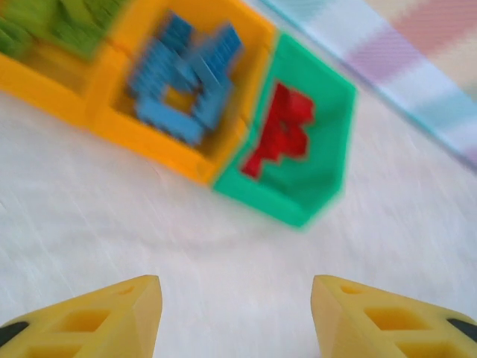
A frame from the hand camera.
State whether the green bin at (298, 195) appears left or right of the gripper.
Easy: right.
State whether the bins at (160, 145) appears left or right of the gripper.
Easy: left.
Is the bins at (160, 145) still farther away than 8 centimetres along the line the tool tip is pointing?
yes
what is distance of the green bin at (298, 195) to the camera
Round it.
Roughly 35 centimetres from the viewpoint.
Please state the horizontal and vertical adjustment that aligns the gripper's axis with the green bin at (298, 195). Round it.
You'd move 8 centimetres to the right and 10 centimetres down.
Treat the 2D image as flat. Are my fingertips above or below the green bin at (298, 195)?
In the 2D image, the fingertips are below the green bin at (298, 195).
